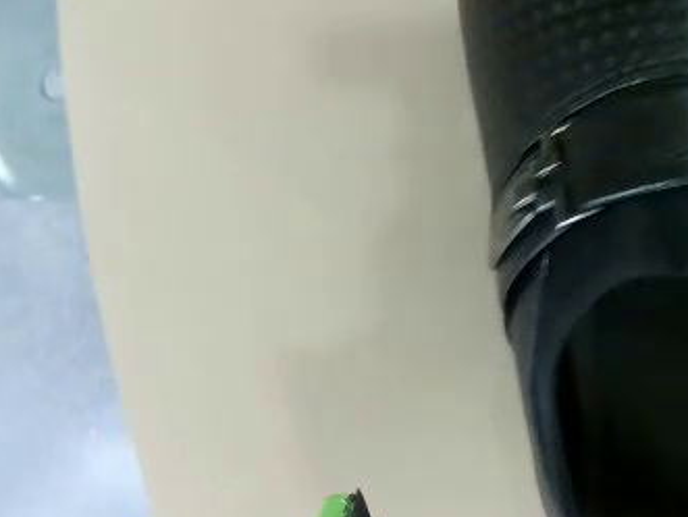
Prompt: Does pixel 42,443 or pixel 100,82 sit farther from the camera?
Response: pixel 42,443

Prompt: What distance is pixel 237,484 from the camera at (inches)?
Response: 11.4 in

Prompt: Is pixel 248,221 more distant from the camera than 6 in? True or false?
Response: true

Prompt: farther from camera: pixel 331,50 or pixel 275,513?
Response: pixel 275,513

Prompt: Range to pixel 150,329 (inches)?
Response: 10.9 in

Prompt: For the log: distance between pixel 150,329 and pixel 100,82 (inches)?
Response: 3.6 in

